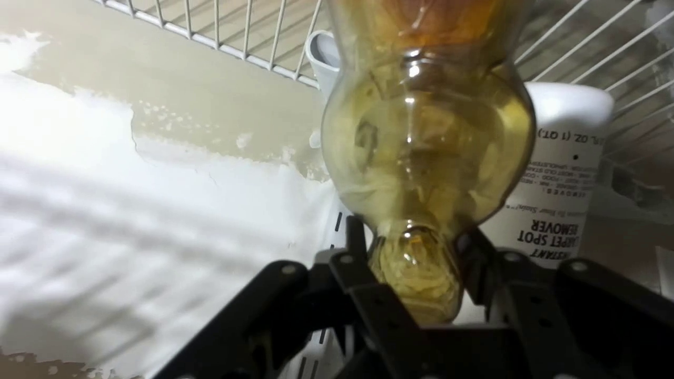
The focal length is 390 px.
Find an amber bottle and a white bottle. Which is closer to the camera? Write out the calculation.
Amber bottle: pixel (426, 130), depth ≈ 13.2 cm
White bottle: pixel (557, 169), depth ≈ 25.8 cm
Depths: 13.2 < 25.8
Closer to the camera: amber bottle
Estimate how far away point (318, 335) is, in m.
0.318
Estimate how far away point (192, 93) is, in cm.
37.1
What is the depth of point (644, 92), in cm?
58.6
